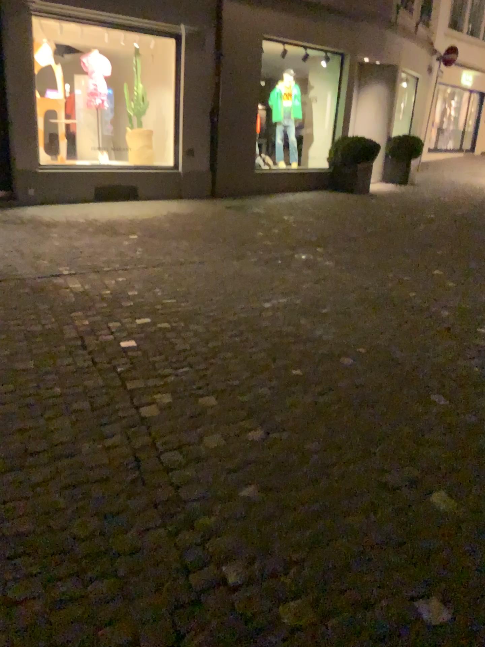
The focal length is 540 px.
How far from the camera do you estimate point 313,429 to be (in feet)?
8.24

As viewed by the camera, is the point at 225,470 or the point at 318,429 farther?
the point at 318,429

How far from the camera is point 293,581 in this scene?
1679 mm

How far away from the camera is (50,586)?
63.5 inches

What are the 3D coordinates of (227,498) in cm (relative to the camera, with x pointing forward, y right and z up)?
(203, -5, -68)

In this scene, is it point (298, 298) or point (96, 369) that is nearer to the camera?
point (96, 369)

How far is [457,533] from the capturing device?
193 cm

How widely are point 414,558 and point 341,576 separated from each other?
28 cm

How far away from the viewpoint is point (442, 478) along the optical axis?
2227 millimetres

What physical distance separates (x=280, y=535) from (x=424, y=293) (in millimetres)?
3287

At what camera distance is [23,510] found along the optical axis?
190cm

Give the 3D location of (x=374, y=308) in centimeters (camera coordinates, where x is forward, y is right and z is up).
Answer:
(418, 103, 6)

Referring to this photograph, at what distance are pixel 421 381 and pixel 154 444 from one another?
1587 mm

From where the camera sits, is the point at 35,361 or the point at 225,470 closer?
the point at 225,470

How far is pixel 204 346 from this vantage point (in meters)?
3.31

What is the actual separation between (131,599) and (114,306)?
259 cm

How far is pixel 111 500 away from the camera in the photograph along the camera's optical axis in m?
1.98

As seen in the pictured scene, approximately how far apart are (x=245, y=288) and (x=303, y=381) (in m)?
1.66

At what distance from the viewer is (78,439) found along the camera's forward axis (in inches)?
91.6

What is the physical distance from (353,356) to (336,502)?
1392 millimetres

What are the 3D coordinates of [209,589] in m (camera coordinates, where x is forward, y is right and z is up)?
(1.64, -0.10, -0.83)

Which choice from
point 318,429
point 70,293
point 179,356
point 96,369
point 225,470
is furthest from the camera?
point 70,293

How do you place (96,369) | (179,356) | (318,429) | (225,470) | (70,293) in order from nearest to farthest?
1. (225,470)
2. (318,429)
3. (96,369)
4. (179,356)
5. (70,293)
